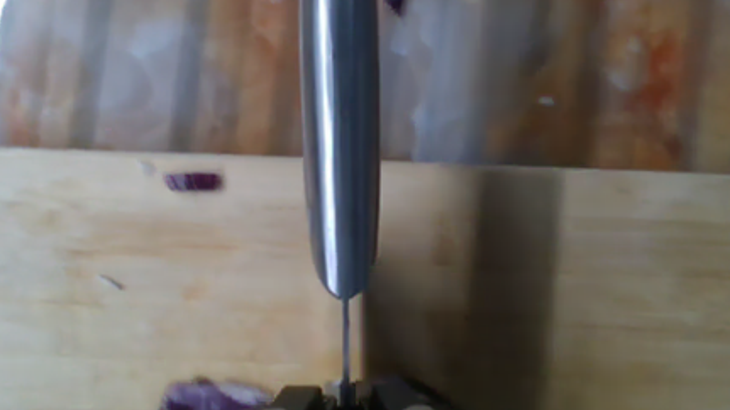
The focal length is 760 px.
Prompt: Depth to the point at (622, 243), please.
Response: about 28.4 cm

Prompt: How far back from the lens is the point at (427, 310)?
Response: about 28.5 cm

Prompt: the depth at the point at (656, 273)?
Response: about 28.3 cm

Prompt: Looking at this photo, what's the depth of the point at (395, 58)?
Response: about 30.6 cm

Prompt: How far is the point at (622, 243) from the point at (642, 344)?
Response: about 3.8 cm

